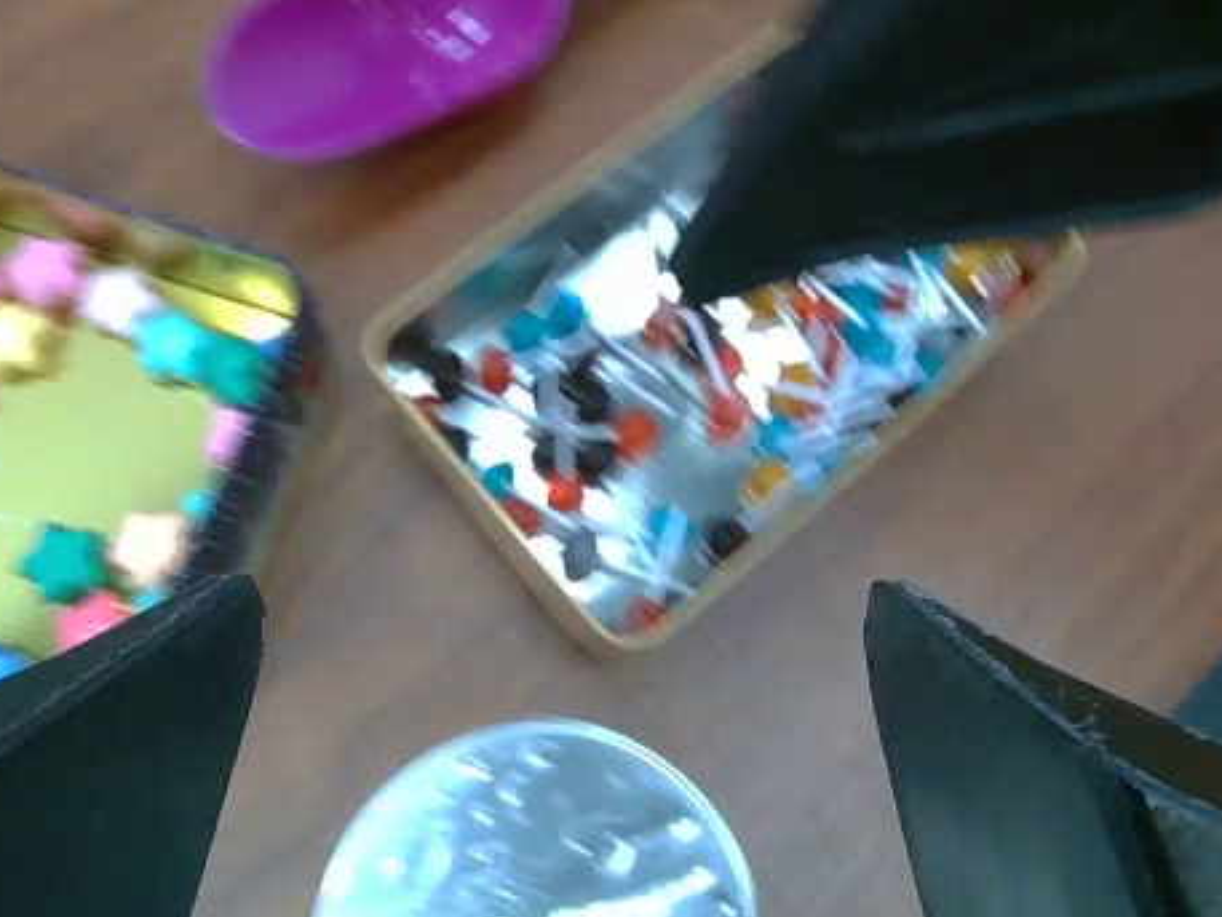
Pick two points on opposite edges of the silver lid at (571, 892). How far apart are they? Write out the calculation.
Physical size ≈ 8.3 cm
Edge pixels: (319, 892), (752, 892)
Size in the image = 752 - 319 = 433 px
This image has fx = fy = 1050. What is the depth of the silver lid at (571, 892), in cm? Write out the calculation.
Distance from the camera = focal length · physical size / size in the image = 1050 · 8.3 / 433 = 20.1 cm
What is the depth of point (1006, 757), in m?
0.10
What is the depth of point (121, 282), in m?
0.32
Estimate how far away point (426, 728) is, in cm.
30.4
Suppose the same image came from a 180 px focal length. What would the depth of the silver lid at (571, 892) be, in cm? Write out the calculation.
Distance from the camera = focal length · physical size / size in the image = 180 · 8.3 / 433 = 3.5 cm
